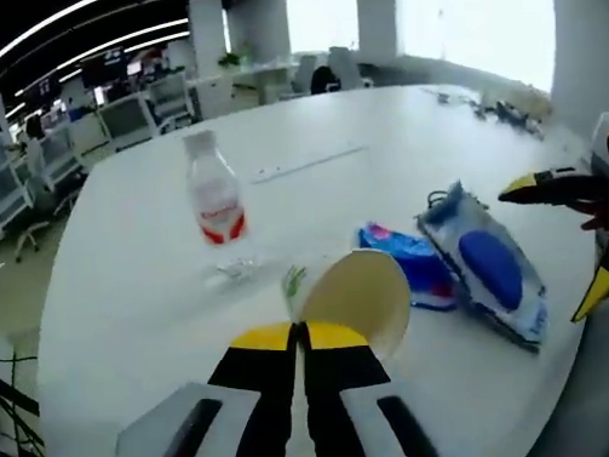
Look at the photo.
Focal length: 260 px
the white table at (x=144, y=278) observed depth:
12.1in
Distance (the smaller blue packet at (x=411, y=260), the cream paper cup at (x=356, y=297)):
6.9in
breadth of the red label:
1.7in
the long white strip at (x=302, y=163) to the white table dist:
14.7in
